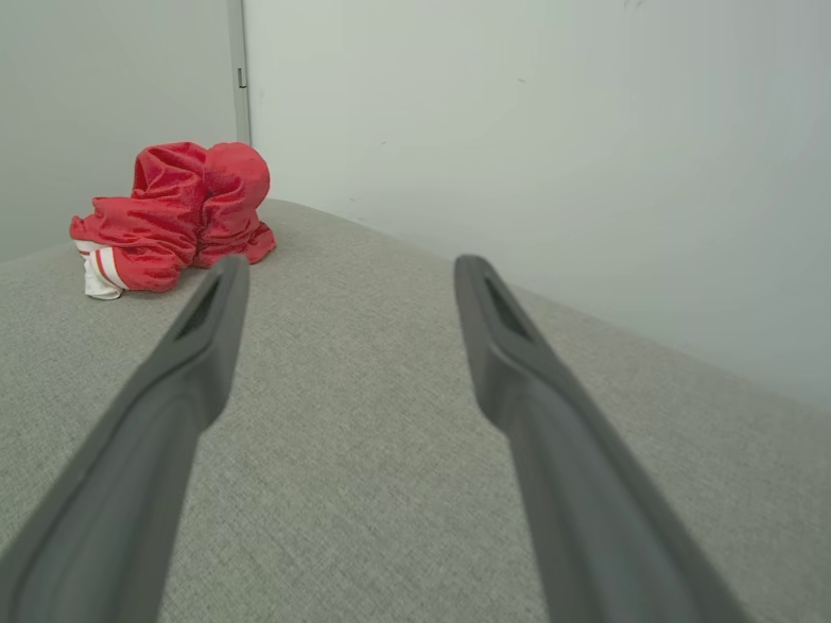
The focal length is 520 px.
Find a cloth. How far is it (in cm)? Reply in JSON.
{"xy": [165, 228], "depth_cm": 43.6}
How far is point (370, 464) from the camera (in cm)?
27.3
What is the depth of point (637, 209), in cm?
55.1
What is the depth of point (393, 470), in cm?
26.9
